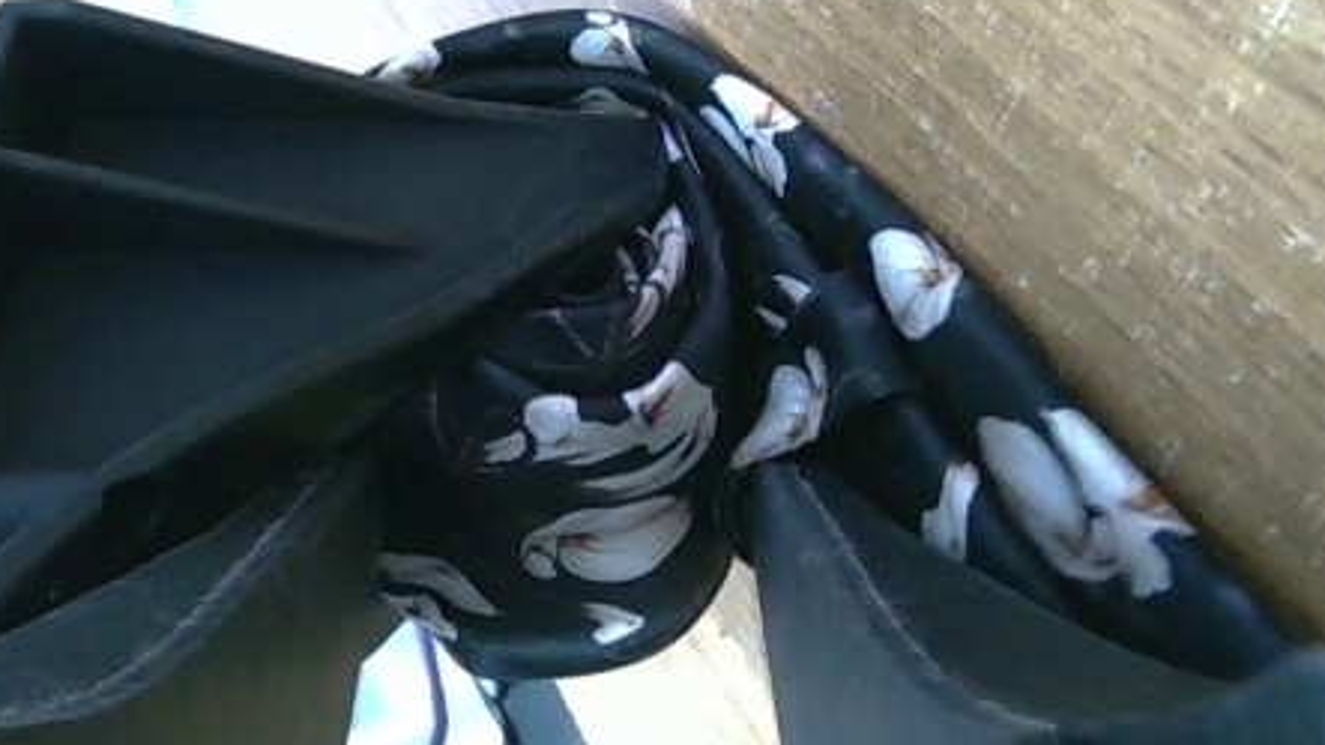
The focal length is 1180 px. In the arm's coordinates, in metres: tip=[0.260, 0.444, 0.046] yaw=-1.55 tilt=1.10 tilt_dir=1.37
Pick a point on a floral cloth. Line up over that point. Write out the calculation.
Floral cloth: at (779, 315)
Going straight down, the gripper lands at: (763, 377)
Offset right in the image ≈ 0.013 m
Offset up in the image ≈ 0.024 m
Image right, in the arm's axes = (cos(yaw), sin(yaw)) = (cos(-1.55), sin(-1.55)) = (0.021, -1.000)
Image up, in the arm's axes = (-sin(yaw), cos(yaw)) = (1.000, 0.021)
Move = offset right × image right + offset up × image up = 0.013 × (0.021, -1.000) + 0.024 × (1.000, 0.021) = (0.024, -0.012) m
Goal = tip + move = (0.260, 0.444) + (0.024, -0.012) = (0.284, 0.432) m
Length of the move = √(0.024² + (-0.012)²) = 0.027 m
Lined up to begin with (within 0.02 m)? 0.027 ≥ 0.02, so no
